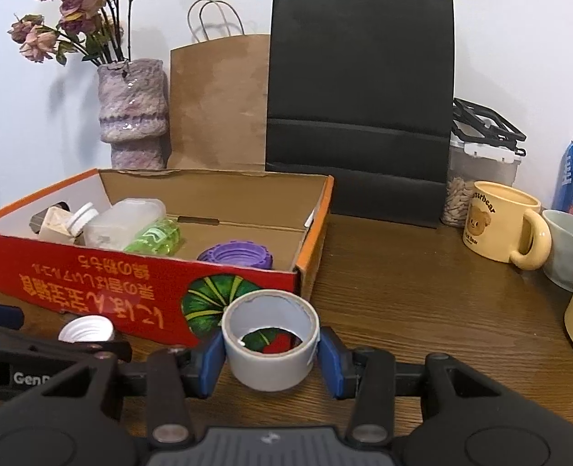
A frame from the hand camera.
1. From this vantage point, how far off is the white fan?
I can't spot any white fan.
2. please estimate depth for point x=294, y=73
roughly 0.434 m
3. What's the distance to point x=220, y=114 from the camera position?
roughly 0.526 m
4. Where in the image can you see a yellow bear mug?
x=505, y=226
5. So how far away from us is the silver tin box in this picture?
I don't see the silver tin box anywhere in the frame.
